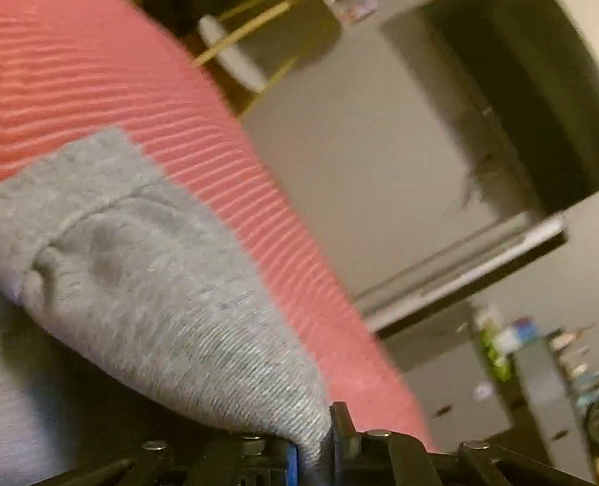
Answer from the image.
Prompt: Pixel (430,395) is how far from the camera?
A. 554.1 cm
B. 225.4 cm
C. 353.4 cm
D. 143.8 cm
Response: D

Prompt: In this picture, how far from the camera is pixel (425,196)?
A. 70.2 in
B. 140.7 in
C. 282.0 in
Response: A

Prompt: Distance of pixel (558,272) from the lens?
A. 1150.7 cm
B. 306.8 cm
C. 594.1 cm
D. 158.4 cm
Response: D

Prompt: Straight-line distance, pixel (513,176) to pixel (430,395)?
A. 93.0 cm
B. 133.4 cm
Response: A

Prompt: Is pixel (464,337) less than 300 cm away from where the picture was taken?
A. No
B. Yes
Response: B

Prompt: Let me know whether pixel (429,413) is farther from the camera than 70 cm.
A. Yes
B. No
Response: A

